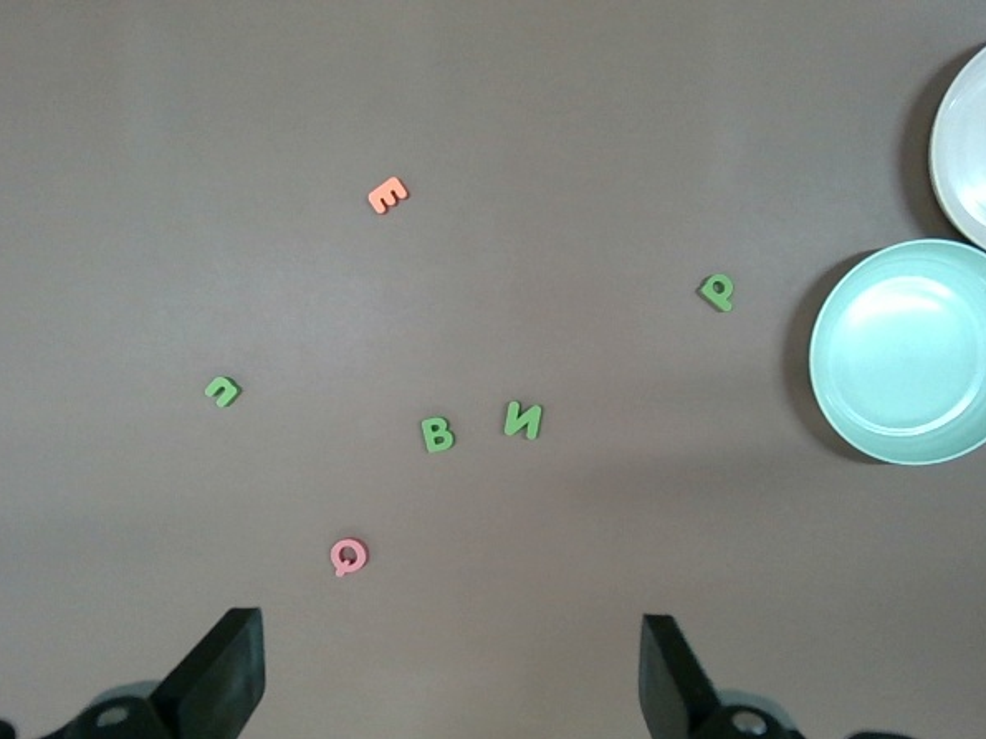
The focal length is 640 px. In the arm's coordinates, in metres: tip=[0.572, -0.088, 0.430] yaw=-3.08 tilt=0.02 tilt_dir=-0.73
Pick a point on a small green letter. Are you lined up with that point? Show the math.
Small green letter: pixel (434, 429)
Going straight down, the gripper lands at: (490, 436)
Error right in the picture ≈ -0.053 m
Error up in the picture ≈ 0.009 m
Picture right, in the arm's axes = (cos(yaw), sin(yaw)) = (cos(-3.08), sin(-3.08)) = (-0.998, -0.062)
Picture up, in the arm's axes = (-sin(yaw), cos(yaw)) = (0.062, -0.998)
Move = error right · picture right + error up · picture up = -0.053 · (-0.998, -0.062) + 0.009 · (0.062, -0.998) = (0.053, -0.006) m
Target = tip + move = (0.572, -0.088) + (0.053, -0.006) = (0.625, -0.094) m
Length of the move = √(0.053² + (-0.006)²) = 0.053 m
Lined up (within 0.02 m)? 0.053 ≥ 0.02, so no
